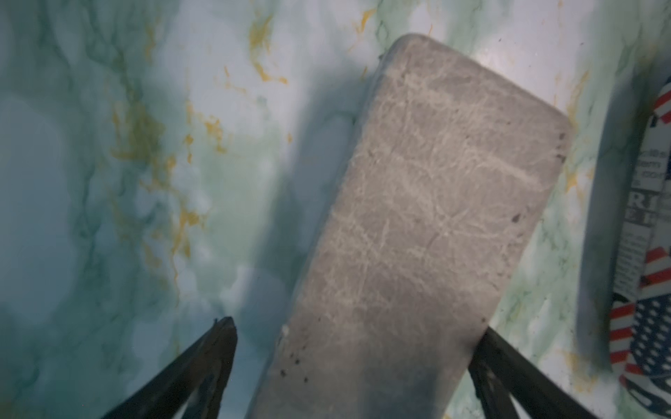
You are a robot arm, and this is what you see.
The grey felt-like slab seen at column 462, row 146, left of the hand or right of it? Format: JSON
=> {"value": "right"}
